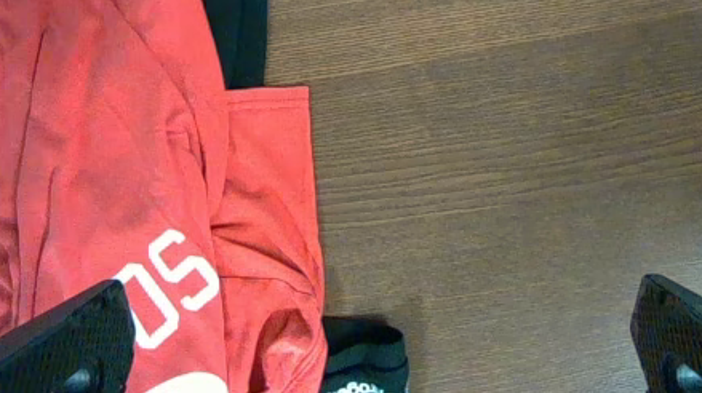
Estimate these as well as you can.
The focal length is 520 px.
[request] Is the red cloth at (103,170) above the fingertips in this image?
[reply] Yes.
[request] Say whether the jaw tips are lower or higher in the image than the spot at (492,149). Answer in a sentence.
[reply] In the image, the jaw tips appear lower than the spot at (492,149).
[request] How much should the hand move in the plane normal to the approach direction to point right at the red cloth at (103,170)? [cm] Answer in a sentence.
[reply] Move the gripper 18.4 cm left and 10.4 cm down.
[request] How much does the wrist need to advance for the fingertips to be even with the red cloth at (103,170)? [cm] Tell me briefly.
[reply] Around 21.7 cm forward.
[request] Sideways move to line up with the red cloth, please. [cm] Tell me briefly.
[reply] Close to 18.4 cm left.
